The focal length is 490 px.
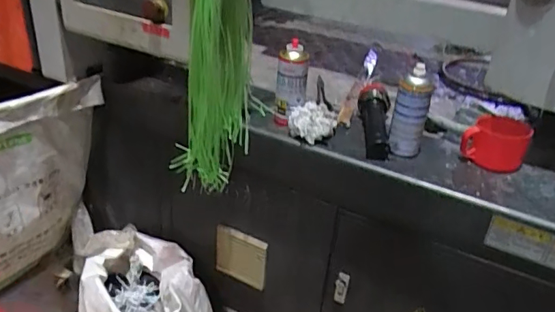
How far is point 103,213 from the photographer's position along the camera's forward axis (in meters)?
1.56

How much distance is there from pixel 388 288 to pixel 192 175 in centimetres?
51.0

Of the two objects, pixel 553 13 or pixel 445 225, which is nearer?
pixel 553 13

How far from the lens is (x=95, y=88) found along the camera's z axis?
1.23 m

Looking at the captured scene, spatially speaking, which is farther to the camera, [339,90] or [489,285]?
[339,90]

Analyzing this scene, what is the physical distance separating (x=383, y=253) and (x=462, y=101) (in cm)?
46.3

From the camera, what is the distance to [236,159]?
1.09m

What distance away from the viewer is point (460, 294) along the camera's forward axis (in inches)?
40.21

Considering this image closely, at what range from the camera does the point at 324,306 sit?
1231 mm

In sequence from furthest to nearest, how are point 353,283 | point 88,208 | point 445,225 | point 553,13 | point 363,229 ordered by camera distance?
point 88,208
point 353,283
point 363,229
point 445,225
point 553,13

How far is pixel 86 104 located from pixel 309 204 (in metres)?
0.63

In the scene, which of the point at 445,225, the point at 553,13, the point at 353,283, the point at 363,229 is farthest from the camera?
the point at 353,283

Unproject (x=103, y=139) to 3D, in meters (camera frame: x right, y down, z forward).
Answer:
(-0.486, -0.045, 1.370)

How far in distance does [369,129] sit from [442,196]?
214mm

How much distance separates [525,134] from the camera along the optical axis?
0.91m

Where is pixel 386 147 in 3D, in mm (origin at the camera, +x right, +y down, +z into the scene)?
(207, -16, 932)

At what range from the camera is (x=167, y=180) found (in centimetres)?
132.5

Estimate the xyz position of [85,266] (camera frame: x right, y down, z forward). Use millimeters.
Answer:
(-510, 294, 1304)

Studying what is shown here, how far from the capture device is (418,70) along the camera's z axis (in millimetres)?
888

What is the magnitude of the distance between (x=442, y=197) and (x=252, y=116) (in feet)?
1.49

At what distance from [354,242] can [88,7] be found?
0.77 metres

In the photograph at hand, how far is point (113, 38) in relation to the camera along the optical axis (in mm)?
1039
